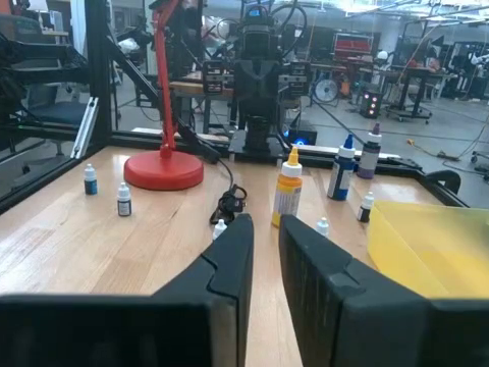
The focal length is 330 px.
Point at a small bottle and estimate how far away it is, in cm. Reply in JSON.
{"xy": [123, 190], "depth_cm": 48.8}
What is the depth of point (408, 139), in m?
3.441
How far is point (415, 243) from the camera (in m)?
0.476
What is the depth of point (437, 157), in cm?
309.1
